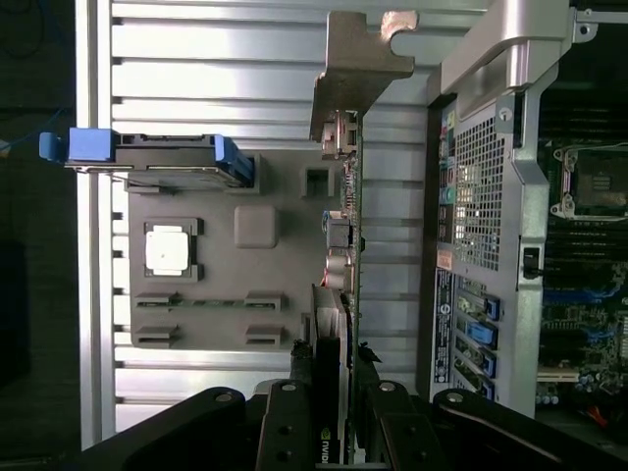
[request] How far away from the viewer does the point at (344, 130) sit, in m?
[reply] The point at (344, 130) sits about 0.14 m away.
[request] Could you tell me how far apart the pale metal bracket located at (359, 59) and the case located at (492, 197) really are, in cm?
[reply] Roughly 21 cm in a straight line.
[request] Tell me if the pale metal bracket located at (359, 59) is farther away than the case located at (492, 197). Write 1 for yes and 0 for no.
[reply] 0
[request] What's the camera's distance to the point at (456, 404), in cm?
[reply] 10 cm from the camera.
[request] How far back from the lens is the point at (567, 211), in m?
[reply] 0.39 m from the camera.
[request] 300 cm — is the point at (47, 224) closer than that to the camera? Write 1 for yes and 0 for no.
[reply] 1
